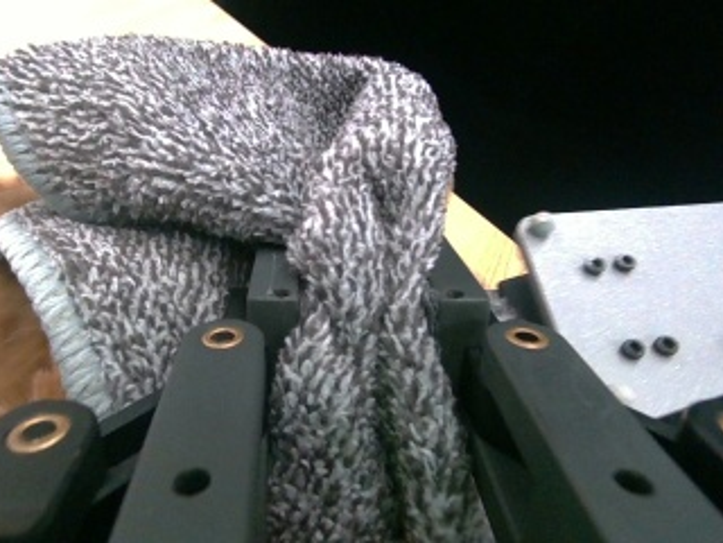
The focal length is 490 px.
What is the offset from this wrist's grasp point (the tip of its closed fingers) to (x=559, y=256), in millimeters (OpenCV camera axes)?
(54, 1, 19)

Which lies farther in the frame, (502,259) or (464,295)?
(502,259)

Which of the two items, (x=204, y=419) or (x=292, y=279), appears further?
(x=292, y=279)

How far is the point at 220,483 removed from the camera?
49 mm

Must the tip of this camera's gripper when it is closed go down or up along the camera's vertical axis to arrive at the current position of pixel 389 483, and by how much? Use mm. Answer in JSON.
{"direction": "down", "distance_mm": 39}

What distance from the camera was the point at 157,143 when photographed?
9.3 centimetres

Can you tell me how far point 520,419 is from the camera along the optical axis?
6.5cm

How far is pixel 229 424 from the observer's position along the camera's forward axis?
0.057 m

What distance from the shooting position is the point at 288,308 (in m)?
0.081

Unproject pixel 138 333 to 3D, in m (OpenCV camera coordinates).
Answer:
(-0.043, 0.012, 0.091)

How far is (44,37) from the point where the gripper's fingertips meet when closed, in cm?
32.1

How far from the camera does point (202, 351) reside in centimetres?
7.0

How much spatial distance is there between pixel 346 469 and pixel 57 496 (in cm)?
4.2

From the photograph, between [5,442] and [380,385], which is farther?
[380,385]

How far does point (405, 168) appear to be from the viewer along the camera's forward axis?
88mm

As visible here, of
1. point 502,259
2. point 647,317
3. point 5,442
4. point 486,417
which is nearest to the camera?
point 5,442

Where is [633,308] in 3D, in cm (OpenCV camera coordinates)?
(6.4, 0.9, 12.1)

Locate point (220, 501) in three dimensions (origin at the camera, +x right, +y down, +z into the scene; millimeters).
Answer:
(-14, 23, 47)

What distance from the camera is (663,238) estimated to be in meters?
0.131

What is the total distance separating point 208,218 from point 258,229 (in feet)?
0.033

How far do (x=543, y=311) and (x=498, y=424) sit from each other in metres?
0.054

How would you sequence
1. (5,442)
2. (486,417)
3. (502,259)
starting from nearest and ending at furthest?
(5,442), (486,417), (502,259)

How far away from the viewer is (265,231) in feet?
0.317

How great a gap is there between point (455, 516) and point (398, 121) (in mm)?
67

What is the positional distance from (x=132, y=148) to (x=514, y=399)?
0.269ft

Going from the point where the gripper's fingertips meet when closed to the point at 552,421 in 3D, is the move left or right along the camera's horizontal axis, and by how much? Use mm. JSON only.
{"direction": "right", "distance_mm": 28}
